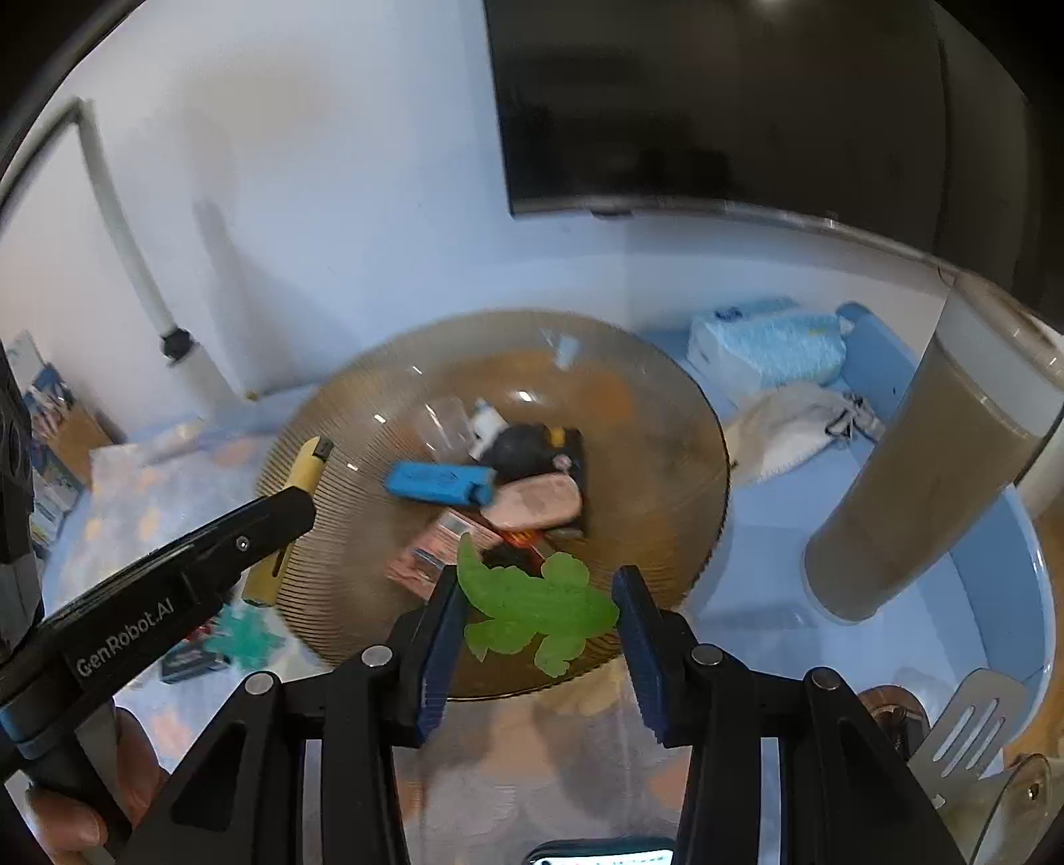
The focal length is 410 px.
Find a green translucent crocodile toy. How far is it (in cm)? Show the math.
Pixel: (559, 608)
Endpoints: (466, 596), (613, 626)
Size in pixels = √((613 − 466)² + (626 − 596)²) = 150 px
Actual size ≈ 4.1 cm
Depth = focal length × actual size / size in pixels = 410 × 4.1 / 150 = 11.2 cm
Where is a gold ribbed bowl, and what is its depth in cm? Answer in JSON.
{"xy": [656, 452], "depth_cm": 27.0}
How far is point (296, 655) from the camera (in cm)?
21.1
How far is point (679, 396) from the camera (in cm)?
24.8
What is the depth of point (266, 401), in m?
0.328
